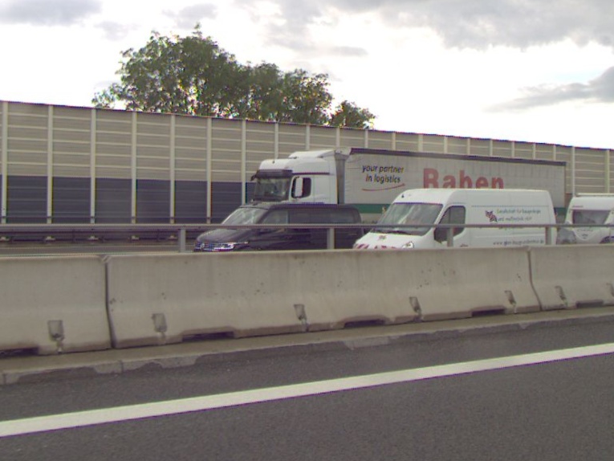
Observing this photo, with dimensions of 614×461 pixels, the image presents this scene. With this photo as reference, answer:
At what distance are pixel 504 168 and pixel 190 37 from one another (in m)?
21.7

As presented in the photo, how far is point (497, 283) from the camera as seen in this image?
34.5 feet

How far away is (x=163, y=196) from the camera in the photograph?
36.8 m

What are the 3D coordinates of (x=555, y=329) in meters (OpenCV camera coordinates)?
(2.77, 1.06, 9.41)

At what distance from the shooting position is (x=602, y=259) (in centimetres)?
1197

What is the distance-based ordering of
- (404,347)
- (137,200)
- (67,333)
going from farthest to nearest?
(137,200) → (404,347) → (67,333)

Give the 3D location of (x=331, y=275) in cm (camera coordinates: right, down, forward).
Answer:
(25, 48, 888)

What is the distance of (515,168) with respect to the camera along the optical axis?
37.5m

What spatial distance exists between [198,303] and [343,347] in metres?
1.50

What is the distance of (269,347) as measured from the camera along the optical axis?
759cm

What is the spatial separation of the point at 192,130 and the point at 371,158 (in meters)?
9.83

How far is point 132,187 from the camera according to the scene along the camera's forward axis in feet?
117

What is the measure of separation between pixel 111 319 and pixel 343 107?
201ft

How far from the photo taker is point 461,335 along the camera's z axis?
8.96 m

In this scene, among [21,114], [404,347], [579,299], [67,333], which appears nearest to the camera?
[67,333]

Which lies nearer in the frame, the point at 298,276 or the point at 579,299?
the point at 298,276

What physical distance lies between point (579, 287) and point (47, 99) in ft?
88.4

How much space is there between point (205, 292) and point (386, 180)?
83.1 ft

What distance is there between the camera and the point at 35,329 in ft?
22.2

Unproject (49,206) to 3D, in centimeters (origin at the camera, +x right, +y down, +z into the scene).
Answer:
(-1118, -95, 3320)

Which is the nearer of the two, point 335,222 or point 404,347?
point 404,347

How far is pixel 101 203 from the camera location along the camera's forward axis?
34815 millimetres

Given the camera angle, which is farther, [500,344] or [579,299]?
[579,299]
